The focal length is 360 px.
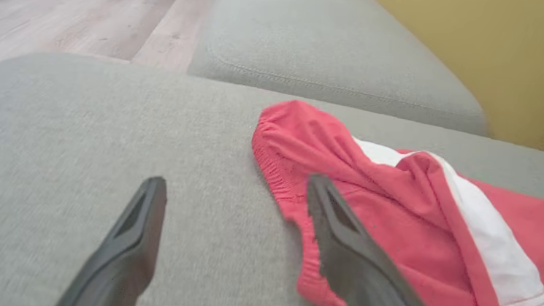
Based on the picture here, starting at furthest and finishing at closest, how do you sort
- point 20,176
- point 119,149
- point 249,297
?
point 119,149
point 20,176
point 249,297

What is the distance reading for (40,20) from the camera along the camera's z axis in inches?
51.82

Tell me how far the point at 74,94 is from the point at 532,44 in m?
0.771

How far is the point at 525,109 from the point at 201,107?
0.615 m

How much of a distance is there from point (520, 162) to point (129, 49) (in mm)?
1258

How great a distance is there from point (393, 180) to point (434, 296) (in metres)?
0.078

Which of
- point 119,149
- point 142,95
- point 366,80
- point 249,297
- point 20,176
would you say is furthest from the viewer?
point 366,80

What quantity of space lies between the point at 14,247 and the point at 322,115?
237 millimetres

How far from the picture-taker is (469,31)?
2.851 ft

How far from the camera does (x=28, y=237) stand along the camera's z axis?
0.202 meters

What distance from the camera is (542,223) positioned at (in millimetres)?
269

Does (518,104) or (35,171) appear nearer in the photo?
(35,171)

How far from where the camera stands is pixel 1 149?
10.06 inches

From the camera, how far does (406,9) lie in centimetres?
119.8

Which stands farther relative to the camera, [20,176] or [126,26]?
[126,26]

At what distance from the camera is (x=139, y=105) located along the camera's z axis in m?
0.349

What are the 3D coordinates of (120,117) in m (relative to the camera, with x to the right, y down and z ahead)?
(-0.142, -0.034, 0.323)

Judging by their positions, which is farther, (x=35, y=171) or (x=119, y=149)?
(x=119, y=149)

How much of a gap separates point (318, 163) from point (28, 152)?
0.734 ft

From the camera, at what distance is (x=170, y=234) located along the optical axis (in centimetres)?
23.0

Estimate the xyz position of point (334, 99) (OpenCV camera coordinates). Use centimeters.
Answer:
(10.5, -9.1, 62.7)

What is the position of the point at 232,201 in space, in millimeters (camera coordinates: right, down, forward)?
(-30, 36, 267)

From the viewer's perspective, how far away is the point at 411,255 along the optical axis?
24.2 cm
